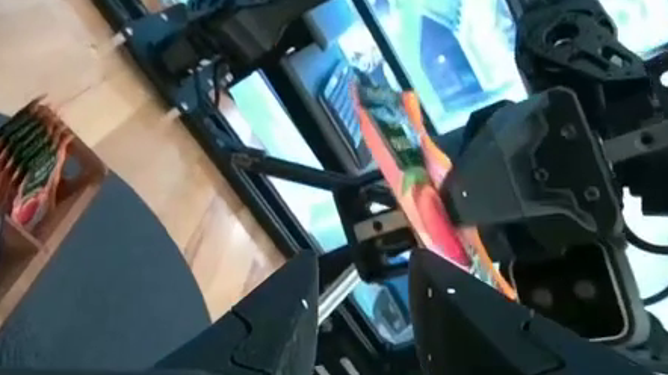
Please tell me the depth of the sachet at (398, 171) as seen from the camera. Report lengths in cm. Around 16 cm
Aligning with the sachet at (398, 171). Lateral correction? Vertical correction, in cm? Right by 2 cm, then up by 0 cm
